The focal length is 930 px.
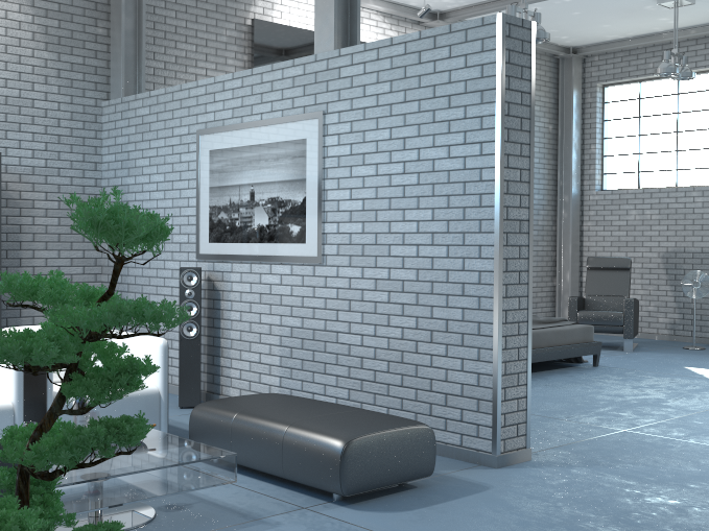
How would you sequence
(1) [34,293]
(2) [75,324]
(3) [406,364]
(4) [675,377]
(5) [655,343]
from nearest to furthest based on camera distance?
(2) [75,324] < (1) [34,293] < (3) [406,364] < (4) [675,377] < (5) [655,343]

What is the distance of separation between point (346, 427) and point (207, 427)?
95cm

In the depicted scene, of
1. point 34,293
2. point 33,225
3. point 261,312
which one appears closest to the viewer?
point 34,293

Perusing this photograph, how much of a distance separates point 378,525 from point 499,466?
1275mm

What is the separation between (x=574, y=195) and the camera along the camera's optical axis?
12965 millimetres

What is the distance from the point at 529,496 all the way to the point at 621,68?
9389 mm

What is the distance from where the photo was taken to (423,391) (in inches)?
217

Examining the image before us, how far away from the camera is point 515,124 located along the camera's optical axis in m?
5.17

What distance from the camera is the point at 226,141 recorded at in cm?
692

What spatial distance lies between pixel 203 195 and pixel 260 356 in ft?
4.54

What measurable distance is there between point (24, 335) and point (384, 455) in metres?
2.81

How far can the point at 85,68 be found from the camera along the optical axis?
27.0 feet

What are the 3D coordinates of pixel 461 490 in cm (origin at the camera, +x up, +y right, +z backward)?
(-113, 53, -464)

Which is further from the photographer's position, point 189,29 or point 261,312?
point 189,29

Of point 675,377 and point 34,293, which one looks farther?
point 675,377

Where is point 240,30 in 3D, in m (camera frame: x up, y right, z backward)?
(2.38, -1.16, -9.37)

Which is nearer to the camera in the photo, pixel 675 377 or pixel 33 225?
pixel 33 225

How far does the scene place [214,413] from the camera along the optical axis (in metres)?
5.03

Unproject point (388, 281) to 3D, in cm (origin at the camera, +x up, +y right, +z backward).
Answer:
(-10, 21, -571)

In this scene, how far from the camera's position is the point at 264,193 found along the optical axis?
6.58m

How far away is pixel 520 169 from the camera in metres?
5.21

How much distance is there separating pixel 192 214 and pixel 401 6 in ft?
15.2

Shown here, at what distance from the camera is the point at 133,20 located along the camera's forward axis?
8.30 m
